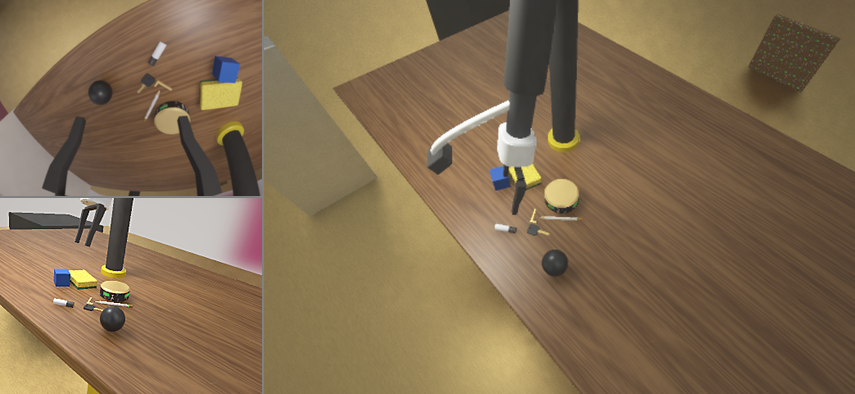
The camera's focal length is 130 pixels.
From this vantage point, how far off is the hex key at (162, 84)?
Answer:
272 mm
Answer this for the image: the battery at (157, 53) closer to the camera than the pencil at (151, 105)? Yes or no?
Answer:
yes
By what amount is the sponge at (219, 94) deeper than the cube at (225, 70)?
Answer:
44 mm
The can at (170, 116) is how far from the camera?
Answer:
277 mm
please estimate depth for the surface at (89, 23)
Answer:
968 mm
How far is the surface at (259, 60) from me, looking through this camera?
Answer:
181 mm
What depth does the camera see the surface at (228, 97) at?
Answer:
226 mm
